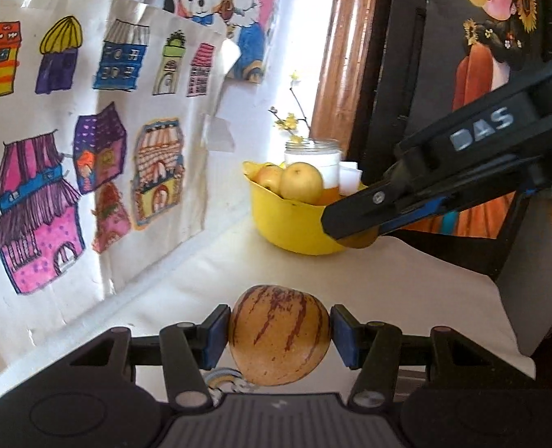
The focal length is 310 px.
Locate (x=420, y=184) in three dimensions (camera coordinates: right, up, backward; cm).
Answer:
(4.7, 1.3, -9.0)

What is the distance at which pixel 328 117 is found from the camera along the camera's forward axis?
50.1cm

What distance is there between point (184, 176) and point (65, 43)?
203mm

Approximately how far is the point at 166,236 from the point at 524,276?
144.6 cm

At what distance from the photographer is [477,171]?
0.079m

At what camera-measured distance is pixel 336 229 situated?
144mm

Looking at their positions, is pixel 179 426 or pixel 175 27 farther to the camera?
pixel 175 27

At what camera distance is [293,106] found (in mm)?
471

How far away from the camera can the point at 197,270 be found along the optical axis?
14.10 inches

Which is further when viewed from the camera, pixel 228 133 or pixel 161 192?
pixel 228 133

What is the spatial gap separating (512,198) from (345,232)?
1.122 metres

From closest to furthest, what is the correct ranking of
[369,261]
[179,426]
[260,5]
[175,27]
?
1. [179,426]
2. [175,27]
3. [260,5]
4. [369,261]

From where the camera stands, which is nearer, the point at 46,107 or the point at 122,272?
the point at 46,107

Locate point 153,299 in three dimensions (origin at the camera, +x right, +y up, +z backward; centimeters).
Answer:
(-13.0, -7.9, -29.6)

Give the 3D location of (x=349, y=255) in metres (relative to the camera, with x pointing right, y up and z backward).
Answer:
(0.113, -0.049, -0.458)

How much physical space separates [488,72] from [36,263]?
1.054 metres

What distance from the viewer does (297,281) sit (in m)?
0.376

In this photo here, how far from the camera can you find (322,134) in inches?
20.22

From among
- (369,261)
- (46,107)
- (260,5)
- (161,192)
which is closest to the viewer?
(46,107)

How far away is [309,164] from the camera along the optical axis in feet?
1.194

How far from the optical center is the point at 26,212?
15.2cm

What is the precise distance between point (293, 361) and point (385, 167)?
0.705 metres

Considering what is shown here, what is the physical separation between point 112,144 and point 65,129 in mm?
51
